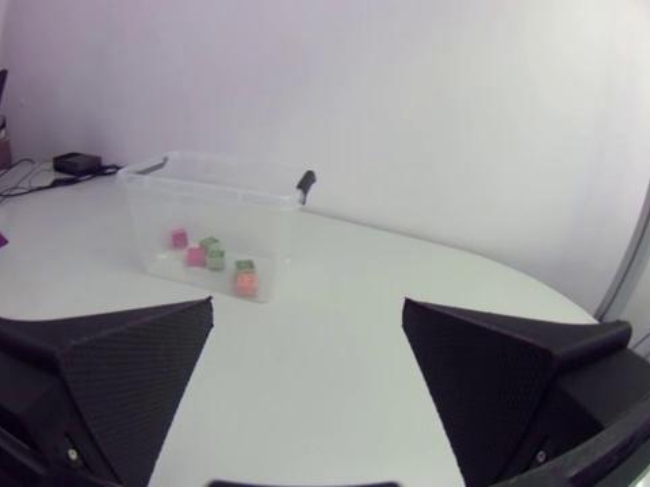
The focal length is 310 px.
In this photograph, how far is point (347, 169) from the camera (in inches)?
29.59

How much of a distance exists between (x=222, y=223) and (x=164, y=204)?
9.5cm

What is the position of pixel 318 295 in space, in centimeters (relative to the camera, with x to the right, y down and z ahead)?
(-1.0, 8.5, 50.0)

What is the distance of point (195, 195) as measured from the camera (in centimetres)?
37.0

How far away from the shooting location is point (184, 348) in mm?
81

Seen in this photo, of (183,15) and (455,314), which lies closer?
(455,314)

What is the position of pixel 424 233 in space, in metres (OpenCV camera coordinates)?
(0.259, -0.025, 0.774)

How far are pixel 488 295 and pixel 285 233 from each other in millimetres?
438

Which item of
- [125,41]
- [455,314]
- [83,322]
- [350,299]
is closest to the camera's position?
[83,322]

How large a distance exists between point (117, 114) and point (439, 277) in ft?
3.722

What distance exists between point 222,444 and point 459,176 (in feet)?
2.331

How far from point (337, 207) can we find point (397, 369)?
1.659 feet

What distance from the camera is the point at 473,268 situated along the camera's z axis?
0.667 m

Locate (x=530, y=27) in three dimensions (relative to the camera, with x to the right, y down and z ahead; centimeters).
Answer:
(49.9, -50.1, 47.1)

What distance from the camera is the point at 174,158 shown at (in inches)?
20.25

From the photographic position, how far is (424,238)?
779 mm

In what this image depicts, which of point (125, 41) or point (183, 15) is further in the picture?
point (125, 41)

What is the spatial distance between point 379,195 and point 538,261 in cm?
49.9

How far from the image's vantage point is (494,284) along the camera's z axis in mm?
609

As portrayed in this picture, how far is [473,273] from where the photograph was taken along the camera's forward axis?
641mm

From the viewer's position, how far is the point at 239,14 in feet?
2.044

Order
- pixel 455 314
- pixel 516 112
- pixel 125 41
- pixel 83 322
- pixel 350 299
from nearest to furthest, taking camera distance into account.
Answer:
pixel 83 322 < pixel 455 314 < pixel 350 299 < pixel 516 112 < pixel 125 41

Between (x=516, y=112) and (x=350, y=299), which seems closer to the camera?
(x=350, y=299)
